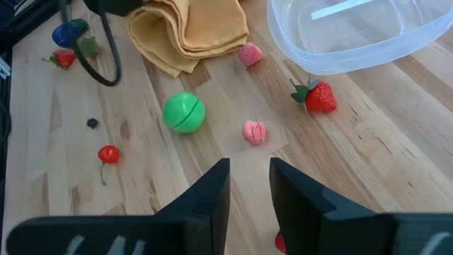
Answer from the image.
1. Which horizontal and vertical shift centers the end effector on the strawberry near [313, 94] (meters)? Return JSON. Positive means right and down.
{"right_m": 0.074, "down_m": -0.006}
2. How much approach distance remains between the fingertips and the strawberry near [313, 94] (meters)? Return JSON.
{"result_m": 0.138}
